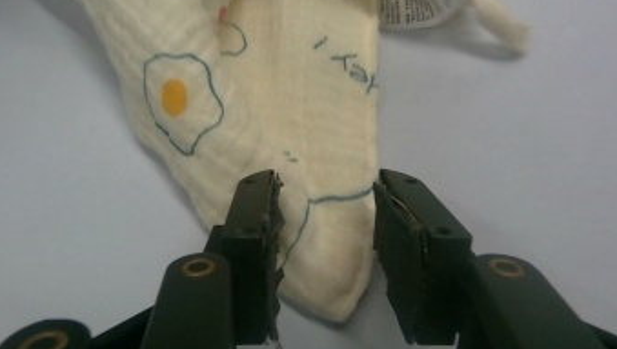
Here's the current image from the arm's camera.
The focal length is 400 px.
Would you say the spot at x=0, y=142 lies more than 290 millimetres from where the camera is? True or false? false
The spot at x=40, y=199 is further than the spot at x=388, y=313 by how much? ~29 millimetres
Assess if the spot at x=204, y=115 is at a larger distance from the camera than the spot at x=60, y=57. True or false? false
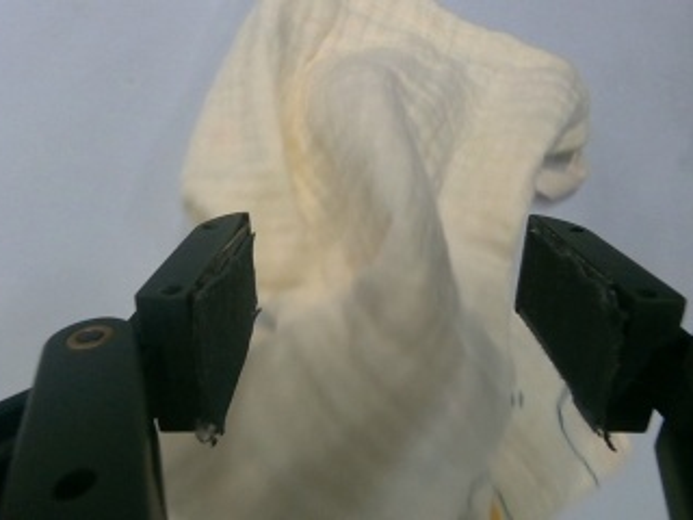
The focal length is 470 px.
Would you say the spot at x=583, y=282 lies more than 100 millimetres from where the camera is? True or false? false
The spot at x=551, y=111 is further than the spot at x=308, y=323 by how much? ~25 millimetres
Assess if the spot at x=639, y=401 is at a larger distance from the camera than the spot at x=319, y=258. True or false? false
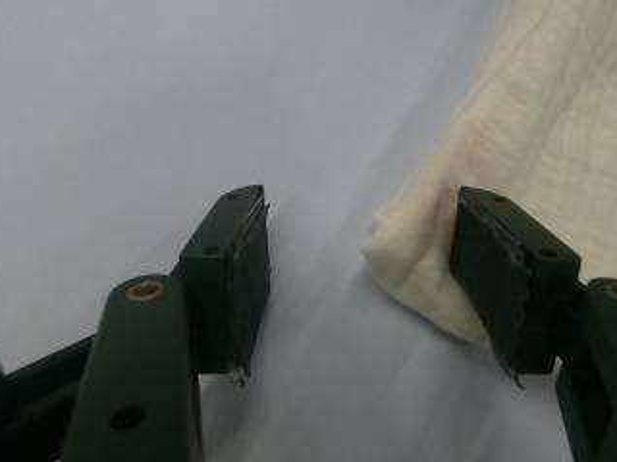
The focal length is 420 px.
Would you say the spot at x=267, y=359 lies more than 200 millimetres from where the camera is? True or false? false
The spot at x=22, y=41 is further than the spot at x=299, y=301 by how much? ~33 millimetres
Assess if the spot at x=338, y=347 is at a larger distance from the camera than the spot at x=309, y=62. True or false? false
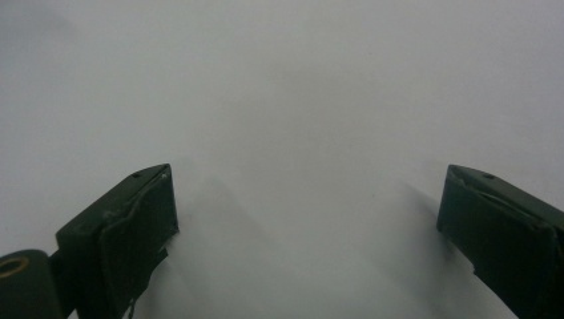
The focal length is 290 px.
Would you say the spot at x=311, y=257 lies more than 50 millimetres from where the camera is? True or false? true
The spot at x=382, y=15 is further than the spot at x=386, y=133 by how much? ~28 millimetres
Assess if the spot at x=257, y=223 is at a larger distance from the camera than the spot at x=160, y=63. True or false? false
